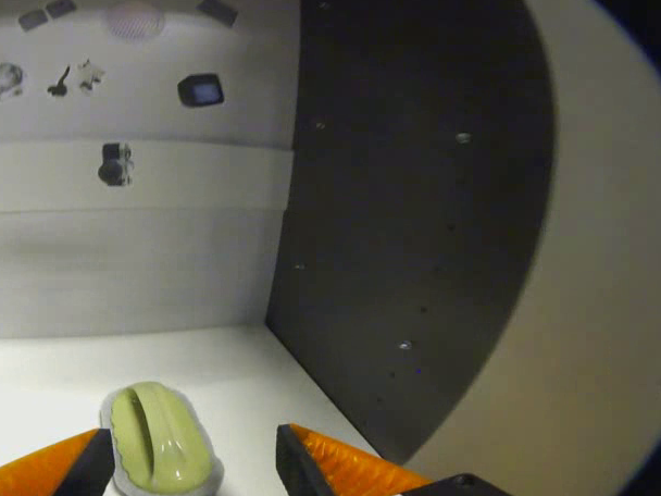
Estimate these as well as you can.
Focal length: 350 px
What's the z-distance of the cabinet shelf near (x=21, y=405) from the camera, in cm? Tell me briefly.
Measured from the camera, the cabinet shelf near (x=21, y=405) is 17.9 centimetres away.
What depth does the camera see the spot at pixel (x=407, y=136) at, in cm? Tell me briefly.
Seen from the camera, the spot at pixel (x=407, y=136) lies at a depth of 24.1 centimetres.
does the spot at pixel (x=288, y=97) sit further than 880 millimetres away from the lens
no
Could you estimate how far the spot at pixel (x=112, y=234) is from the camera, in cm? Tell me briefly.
Relative to the camera, the spot at pixel (x=112, y=234) sits at a depth of 30.0 centimetres.
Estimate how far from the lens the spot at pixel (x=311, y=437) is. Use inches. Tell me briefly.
From the viewpoint of this photo, the spot at pixel (x=311, y=437) is 5.2 inches away.
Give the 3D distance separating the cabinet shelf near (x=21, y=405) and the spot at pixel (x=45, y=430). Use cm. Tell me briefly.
Going straight from the cabinet shelf near (x=21, y=405) to the spot at pixel (x=45, y=430) covers 4.3 centimetres.
